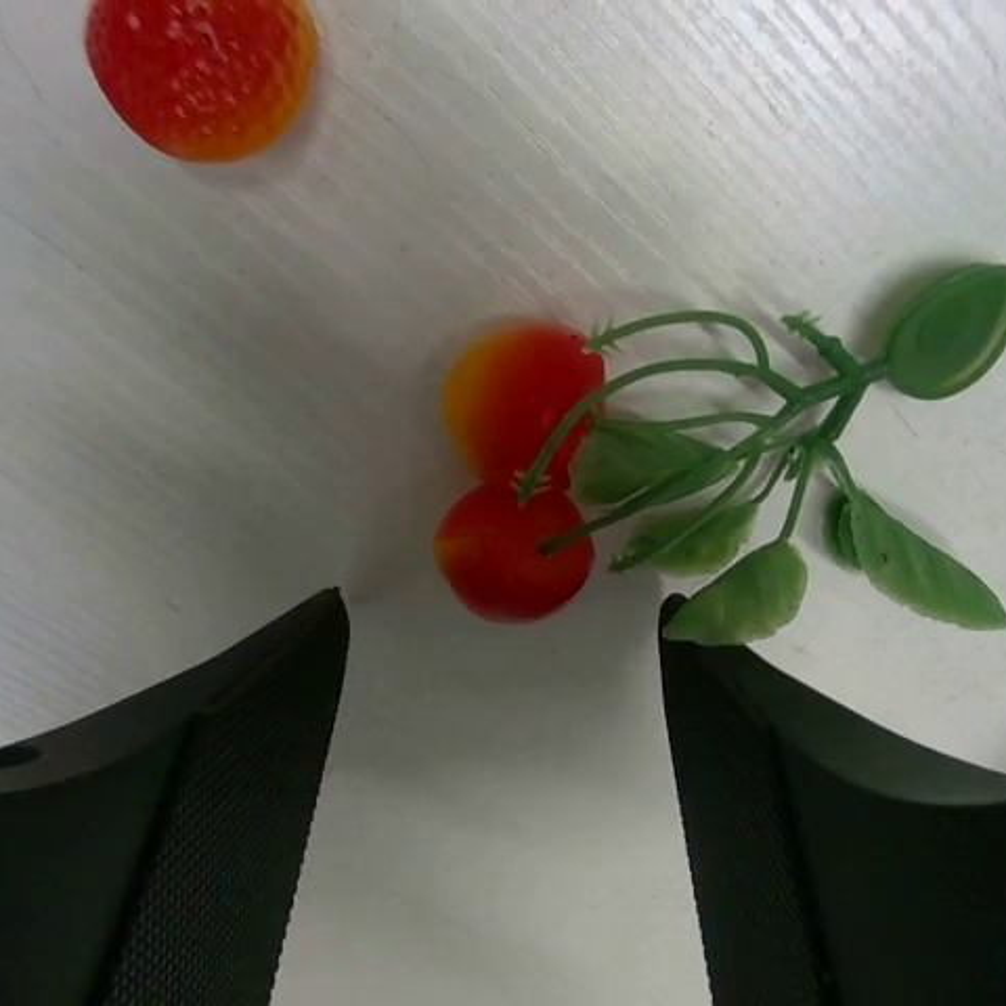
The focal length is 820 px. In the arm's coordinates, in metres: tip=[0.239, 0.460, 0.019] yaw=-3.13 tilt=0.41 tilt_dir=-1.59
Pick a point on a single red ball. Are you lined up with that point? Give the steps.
Single red ball: pixel (200, 72)
Where the gripper would land: (500, 606)
Gap right in the image ≈ -0.034 m
Gap up in the image ≈ 0.085 m
Image right, in the arm's axes = (cos(yaw), sin(yaw)) = (cos(-3.13), sin(-3.13)) = (-1.000, -0.012)
Image up, in the arm's axes = (-sin(yaw), cos(yaw)) = (0.012, -1.000)
Move = gap right × image right + gap up × image up = -0.034 × (-1.000, -0.012) + 0.085 × (0.012, -1.000) = (0.035, -0.085) m
Target = tip + move = (0.239, 0.460) + (0.035, -0.085) = (0.274, 0.375) m
Distance to move = √(0.035² + (-0.085)²) = 0.092 m
Lined up (within 0.02 m)? 0.092 ≥ 0.02, so no
